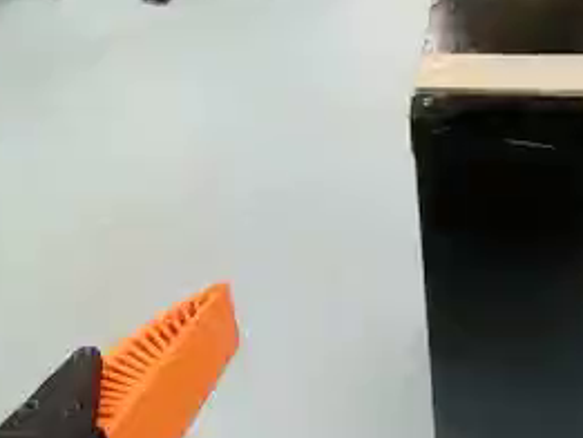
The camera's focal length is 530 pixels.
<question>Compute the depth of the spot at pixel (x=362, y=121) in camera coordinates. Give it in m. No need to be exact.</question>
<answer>About 1.7 meters.</answer>
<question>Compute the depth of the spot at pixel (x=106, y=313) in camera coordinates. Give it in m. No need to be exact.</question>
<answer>About 1.3 meters.</answer>
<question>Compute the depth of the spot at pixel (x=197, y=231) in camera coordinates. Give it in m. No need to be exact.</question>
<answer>About 1.5 meters.</answer>
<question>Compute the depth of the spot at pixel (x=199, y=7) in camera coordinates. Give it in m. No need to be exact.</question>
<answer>About 2.5 meters.</answer>
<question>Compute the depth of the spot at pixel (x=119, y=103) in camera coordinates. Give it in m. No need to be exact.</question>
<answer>About 2.0 meters.</answer>
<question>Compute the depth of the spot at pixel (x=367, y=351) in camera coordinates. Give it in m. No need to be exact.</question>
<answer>About 1.1 meters.</answer>
